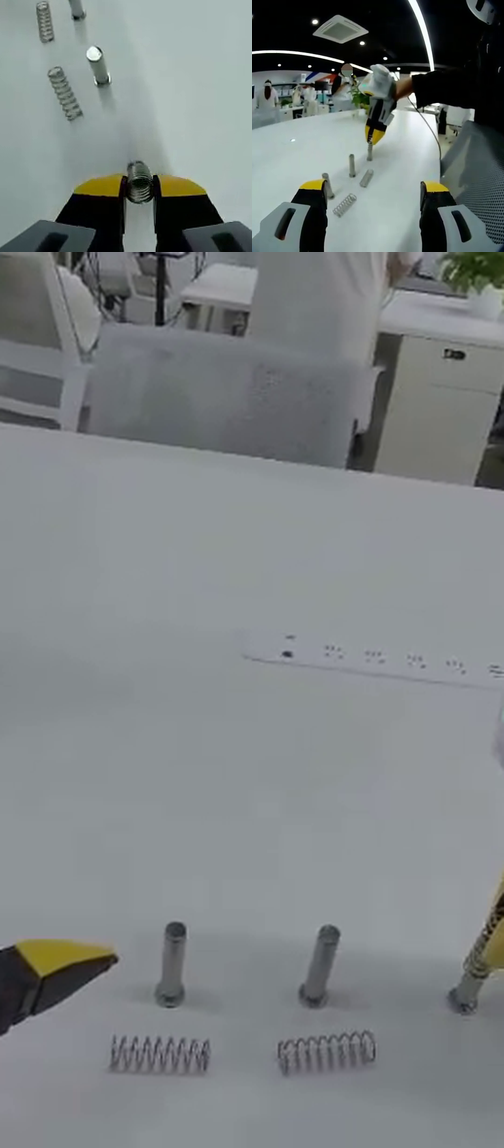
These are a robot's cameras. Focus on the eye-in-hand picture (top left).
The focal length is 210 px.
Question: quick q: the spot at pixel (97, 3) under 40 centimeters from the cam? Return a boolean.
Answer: true

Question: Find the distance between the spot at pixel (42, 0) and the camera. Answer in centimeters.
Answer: 20.5 centimeters

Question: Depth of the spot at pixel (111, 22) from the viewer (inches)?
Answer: 7.9 inches

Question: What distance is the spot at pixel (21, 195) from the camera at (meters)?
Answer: 0.177 meters

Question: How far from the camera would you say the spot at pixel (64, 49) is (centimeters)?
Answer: 19.6 centimeters

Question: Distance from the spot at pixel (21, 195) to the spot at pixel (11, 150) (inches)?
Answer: 1.8 inches

